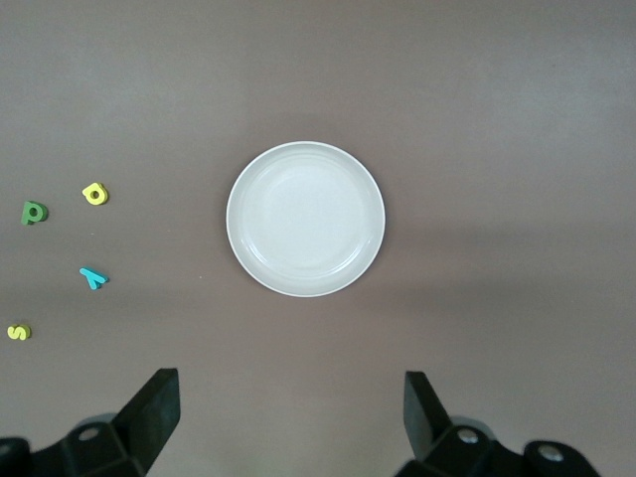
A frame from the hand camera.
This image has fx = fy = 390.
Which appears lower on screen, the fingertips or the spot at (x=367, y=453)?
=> the spot at (x=367, y=453)
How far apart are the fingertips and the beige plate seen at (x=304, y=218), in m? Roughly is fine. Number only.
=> 0.35
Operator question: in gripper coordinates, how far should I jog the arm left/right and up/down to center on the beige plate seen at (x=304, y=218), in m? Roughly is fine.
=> left 0.01; up 0.05
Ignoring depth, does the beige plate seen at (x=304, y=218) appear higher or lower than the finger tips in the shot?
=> higher
